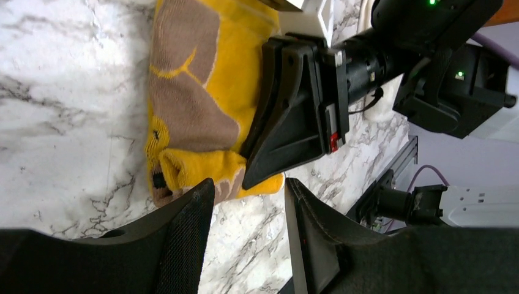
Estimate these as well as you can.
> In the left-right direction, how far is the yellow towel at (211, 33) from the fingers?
Estimate: 0.031 metres left.
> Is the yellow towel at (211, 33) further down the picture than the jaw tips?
No.
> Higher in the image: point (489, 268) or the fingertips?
The fingertips are higher in the image.
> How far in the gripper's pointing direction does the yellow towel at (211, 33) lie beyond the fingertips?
0.119 metres along the approach axis.
